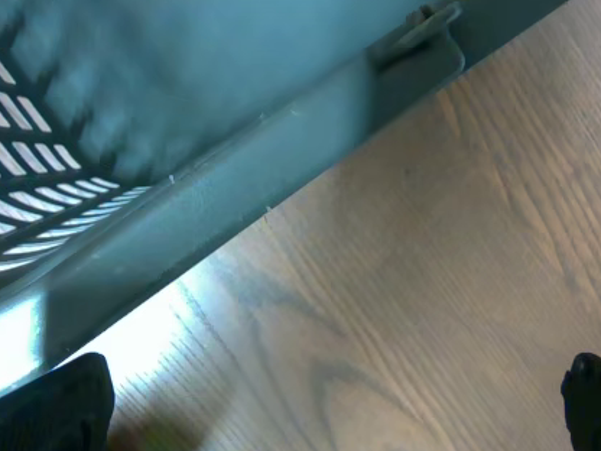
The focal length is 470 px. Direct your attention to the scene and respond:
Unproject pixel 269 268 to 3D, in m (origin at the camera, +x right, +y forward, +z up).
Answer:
(-0.024, 0.379, -0.034)

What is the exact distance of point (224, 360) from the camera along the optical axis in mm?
381

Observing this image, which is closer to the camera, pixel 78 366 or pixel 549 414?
pixel 78 366

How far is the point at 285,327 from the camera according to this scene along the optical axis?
1.261ft

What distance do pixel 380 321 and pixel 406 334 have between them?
26 mm

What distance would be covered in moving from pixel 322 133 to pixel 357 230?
0.954 ft

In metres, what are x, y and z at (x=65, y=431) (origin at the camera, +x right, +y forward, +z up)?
(-0.042, 0.088, -0.037)

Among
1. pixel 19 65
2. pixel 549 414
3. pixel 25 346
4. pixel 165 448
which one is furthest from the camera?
pixel 549 414

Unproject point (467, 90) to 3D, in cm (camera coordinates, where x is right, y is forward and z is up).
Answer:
(14.2, 38.6, 11.5)

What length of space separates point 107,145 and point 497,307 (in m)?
0.347

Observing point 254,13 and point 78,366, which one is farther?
point 254,13

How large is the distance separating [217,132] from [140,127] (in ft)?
0.186

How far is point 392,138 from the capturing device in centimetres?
38.2

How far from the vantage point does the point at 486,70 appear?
1.267 feet

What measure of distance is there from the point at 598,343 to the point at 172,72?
44.1cm

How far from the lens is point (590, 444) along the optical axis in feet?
0.264

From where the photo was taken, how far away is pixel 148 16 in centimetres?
35.1

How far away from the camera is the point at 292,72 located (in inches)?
14.19

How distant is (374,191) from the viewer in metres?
0.384

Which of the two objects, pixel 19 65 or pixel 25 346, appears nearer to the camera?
pixel 25 346

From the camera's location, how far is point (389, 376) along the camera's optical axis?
398 mm

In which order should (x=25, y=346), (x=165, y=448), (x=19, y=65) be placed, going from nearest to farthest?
(x=25, y=346) → (x=19, y=65) → (x=165, y=448)

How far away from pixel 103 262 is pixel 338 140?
5.3 cm
